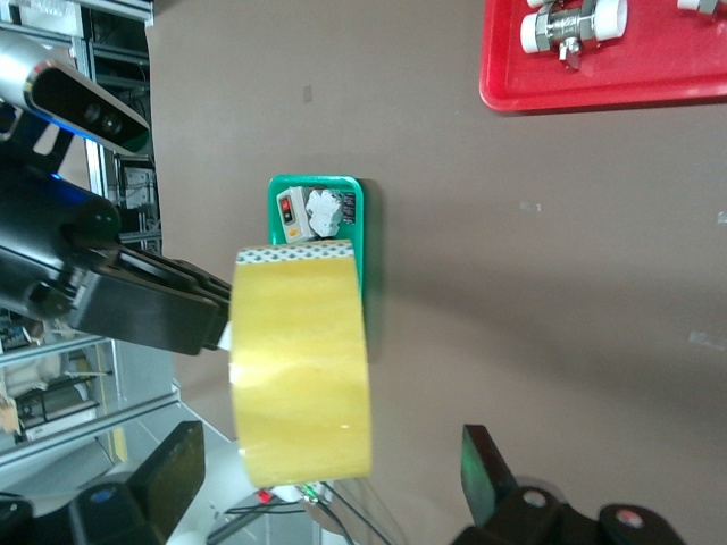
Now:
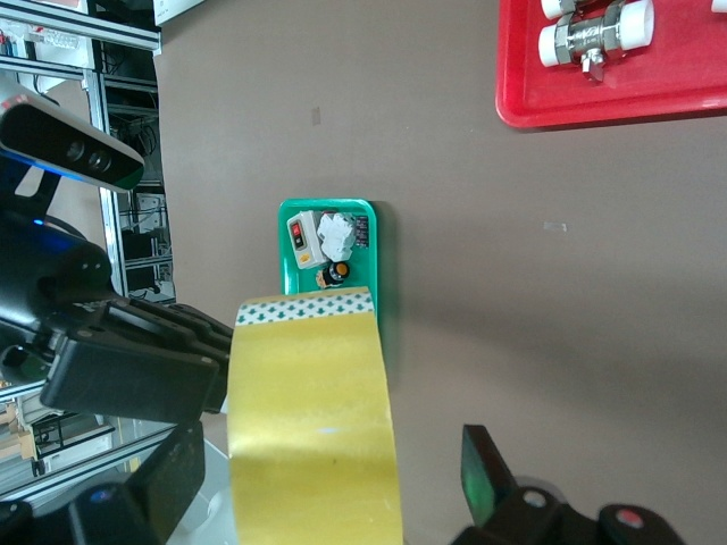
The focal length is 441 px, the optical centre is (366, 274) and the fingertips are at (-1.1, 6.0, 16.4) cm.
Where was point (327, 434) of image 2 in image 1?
[312, 348]
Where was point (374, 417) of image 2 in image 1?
[350, 337]
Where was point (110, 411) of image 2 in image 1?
[125, 338]
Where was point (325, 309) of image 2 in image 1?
[312, 253]
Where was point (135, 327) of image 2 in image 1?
[145, 272]
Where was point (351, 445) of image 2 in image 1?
[331, 358]
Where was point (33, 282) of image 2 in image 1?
[55, 227]
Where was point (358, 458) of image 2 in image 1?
[334, 370]
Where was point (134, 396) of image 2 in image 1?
[146, 326]
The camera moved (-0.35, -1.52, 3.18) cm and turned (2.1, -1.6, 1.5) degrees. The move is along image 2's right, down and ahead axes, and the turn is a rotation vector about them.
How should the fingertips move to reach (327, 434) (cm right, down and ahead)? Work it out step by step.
Match in image 1: (312, 348)
Lens distortion: small
With the camera's turn undone = (312, 348) rotated by (-2.1, 1.6, -1.5) degrees = (326, 366)
Shift in y = 366 - 434 = -68 px
Pixels from centre = 366 - 274 = 92 px
Depth = (focal length * move down - pixels from centre * move ahead) / shift = (441 * (-1.52) - 92 * 3.18) / (-68) = (-670.32 - 292.56) / (-68) = -962.88 / (-68) = 14.2 cm
Right of the camera = (x - centre x) * depth / focal length = (327 - 366) * 14.2 / 441 = -1.3 cm
Down from the camera = (y - centre y) * depth / focal length = (434 - 274) * 14.2 / 441 = 5.2 cm
From the fingertips = (right, down, depth) - fingertips = (-1.3, 5.2, 14.2) - (-1.1, 6.0, 16.4) = (-0.2, -0.8, -2.2) cm
Would closing now pinch that exact spot? maybe
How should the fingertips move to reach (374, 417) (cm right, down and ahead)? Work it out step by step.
Match in image 1: (350, 337)
Lens distortion: small
With the camera's turn undone = (350, 337) rotated by (-2.1, 1.6, -1.5) degrees = (364, 354)
Shift in y = 354 - 417 = -63 px
Pixels from centre = 354 - 274 = 80 px
Depth = (focal length * move down - pixels from centre * move ahead) / shift = (441 * (-1.52) - 80 * 3.18) / (-63) = (-670.32 - 254.4) / (-63) = -924.72 / (-63) = 14.7 cm
Right of the camera = (x - centre x) * depth / focal length = (374 - 366) * 14.7 / 441 = 0.3 cm
Down from the camera = (y - centre y) * depth / focal length = (417 - 274) * 14.7 / 441 = 4.8 cm
From the fingertips = (right, down, depth) - fingertips = (0.3, 4.8, 14.7) - (-1.1, 6.0, 16.4) = (1.4, -1.2, -1.7) cm
Would closing now pinch that exact spot? maybe
